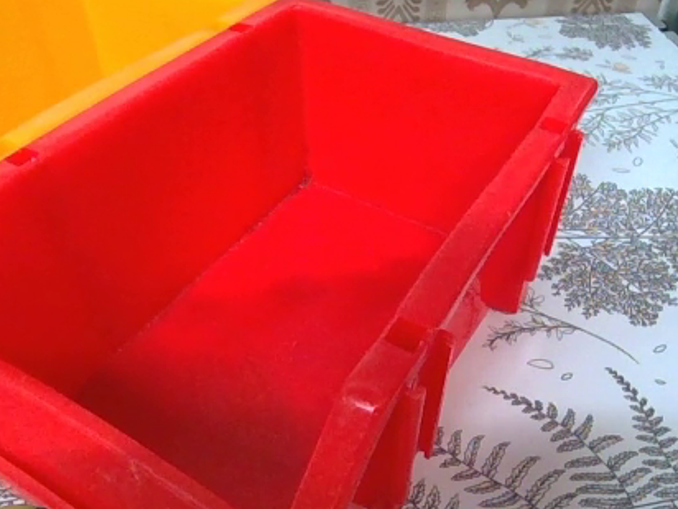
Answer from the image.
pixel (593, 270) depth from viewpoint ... 24.7 cm
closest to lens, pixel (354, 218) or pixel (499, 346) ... Pixel (499, 346)
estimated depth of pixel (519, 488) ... 18.2 cm
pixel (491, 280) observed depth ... 21.9 cm
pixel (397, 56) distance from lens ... 22.6 cm
